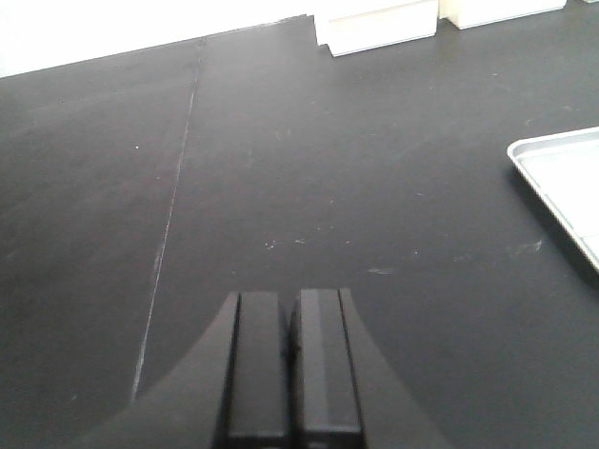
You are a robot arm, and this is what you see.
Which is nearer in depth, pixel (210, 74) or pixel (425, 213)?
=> Pixel (425, 213) is in front.
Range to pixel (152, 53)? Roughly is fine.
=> 0.71 metres or so.
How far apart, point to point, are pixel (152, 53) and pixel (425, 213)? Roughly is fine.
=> Close to 0.56 metres.
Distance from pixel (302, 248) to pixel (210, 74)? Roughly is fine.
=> Best guess: 0.38 metres.
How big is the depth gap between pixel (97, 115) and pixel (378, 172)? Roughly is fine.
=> Close to 0.19 metres.
